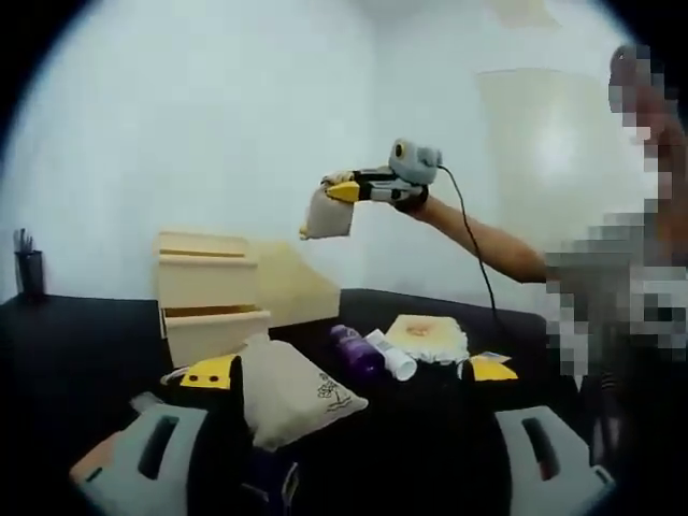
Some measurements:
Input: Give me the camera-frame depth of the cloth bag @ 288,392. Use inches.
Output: Close to 5.0 inches.
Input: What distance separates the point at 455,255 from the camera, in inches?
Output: 27.1 inches, roughly.
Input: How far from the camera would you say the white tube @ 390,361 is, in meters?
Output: Approximately 0.231 meters.
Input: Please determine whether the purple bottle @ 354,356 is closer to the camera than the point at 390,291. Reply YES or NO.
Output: YES.
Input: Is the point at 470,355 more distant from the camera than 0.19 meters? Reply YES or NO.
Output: YES.
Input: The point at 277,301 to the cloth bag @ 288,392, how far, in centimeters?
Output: It's about 25.0 centimeters.
